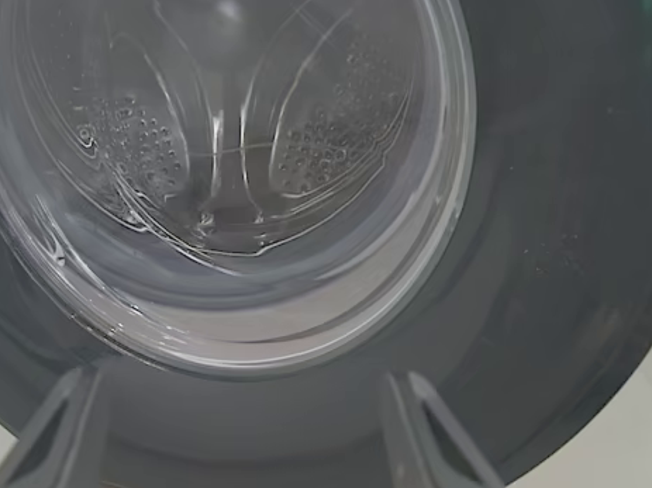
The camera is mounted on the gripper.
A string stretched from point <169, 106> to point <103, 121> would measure 4.5 cm.
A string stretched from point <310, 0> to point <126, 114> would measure 13.9 cm.
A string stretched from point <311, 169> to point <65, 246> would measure 17.4 cm.
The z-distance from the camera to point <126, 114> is 46.0 cm.
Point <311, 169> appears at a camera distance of 47.0 cm.
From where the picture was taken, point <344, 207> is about 46.4 cm away.
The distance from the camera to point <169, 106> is 46.2 cm.
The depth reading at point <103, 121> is 45.8 cm.
